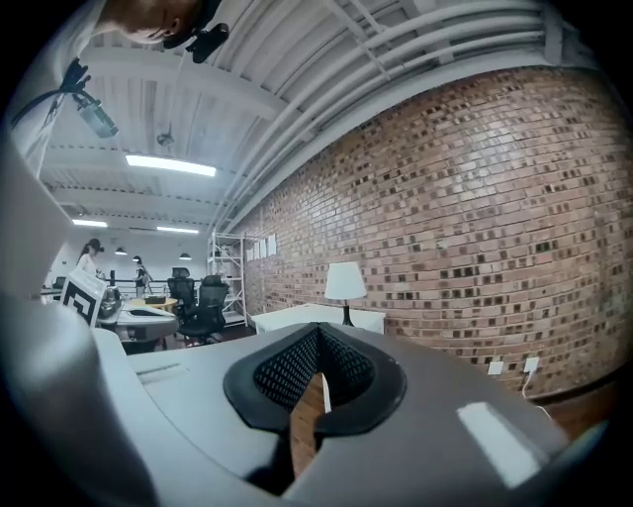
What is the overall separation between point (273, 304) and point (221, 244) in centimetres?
207.0

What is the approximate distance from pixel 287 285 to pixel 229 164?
2.318 meters

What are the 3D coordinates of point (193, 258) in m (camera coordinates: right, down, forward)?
(-4.355, 0.387, 4.301)

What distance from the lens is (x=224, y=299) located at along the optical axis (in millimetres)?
1868

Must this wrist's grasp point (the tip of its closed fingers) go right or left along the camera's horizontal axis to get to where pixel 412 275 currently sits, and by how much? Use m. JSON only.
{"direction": "right", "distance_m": 0.602}

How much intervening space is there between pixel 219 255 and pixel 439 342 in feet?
11.863

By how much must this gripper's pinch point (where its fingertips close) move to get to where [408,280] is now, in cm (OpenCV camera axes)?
(58.5, 15.7, 75.0)

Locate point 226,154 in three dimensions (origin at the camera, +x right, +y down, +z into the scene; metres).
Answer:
(-1.510, -1.517, 1.978)

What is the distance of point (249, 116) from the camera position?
141.5 centimetres

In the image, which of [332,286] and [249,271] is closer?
[332,286]

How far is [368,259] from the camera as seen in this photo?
3.503 feet

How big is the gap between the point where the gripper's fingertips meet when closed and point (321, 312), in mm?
1116

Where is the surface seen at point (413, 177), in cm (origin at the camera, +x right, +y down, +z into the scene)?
(64.2, -47.1, 85.0)

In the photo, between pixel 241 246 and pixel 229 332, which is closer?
pixel 229 332

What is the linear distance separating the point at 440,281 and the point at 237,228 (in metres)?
3.870

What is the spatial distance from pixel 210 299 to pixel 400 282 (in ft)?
7.751

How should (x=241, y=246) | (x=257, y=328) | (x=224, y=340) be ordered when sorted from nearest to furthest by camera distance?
(x=257, y=328) < (x=224, y=340) < (x=241, y=246)

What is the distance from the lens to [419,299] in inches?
31.39

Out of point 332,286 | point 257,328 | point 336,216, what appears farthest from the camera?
point 336,216

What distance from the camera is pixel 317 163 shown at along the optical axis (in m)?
1.516

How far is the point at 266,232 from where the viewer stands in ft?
7.316

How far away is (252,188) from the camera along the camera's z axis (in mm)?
2669

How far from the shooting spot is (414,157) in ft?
2.747

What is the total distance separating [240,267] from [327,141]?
273.7cm

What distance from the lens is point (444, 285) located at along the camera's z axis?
2.309 ft

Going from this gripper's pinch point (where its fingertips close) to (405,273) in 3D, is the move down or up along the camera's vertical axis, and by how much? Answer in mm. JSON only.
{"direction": "down", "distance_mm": 115}

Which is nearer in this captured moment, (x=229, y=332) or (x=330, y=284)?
(x=330, y=284)
